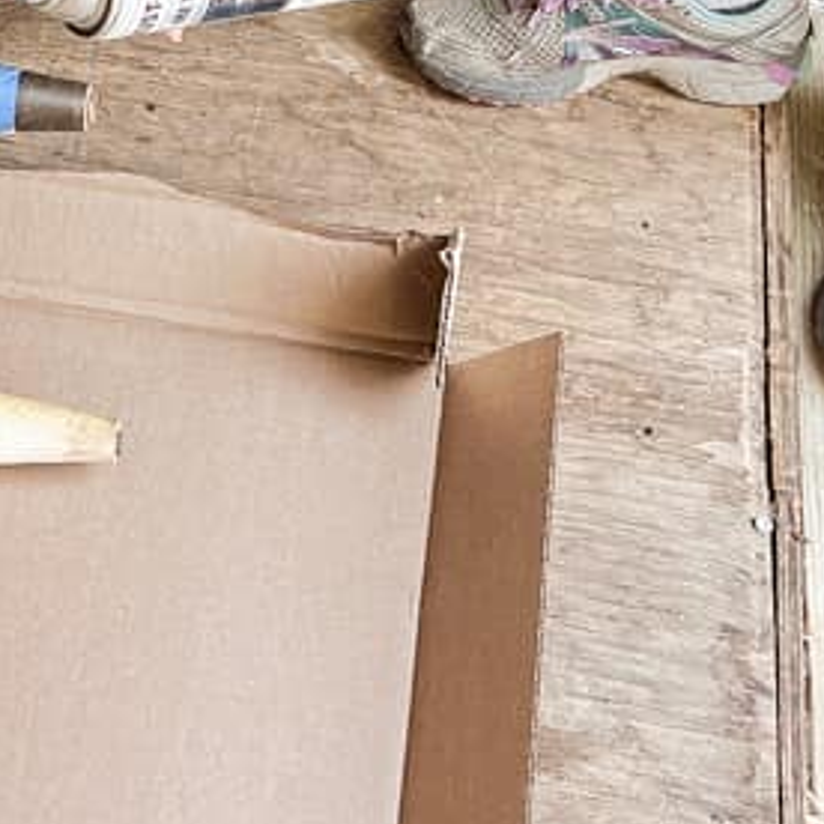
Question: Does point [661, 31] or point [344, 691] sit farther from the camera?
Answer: point [661, 31]

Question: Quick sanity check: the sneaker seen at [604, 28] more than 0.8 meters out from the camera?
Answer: yep

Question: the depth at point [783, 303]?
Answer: 1.7 meters

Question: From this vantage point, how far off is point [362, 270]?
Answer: 1.4 meters

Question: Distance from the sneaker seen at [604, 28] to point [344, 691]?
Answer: 0.6 meters

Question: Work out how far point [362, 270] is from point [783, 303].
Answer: 0.4 meters

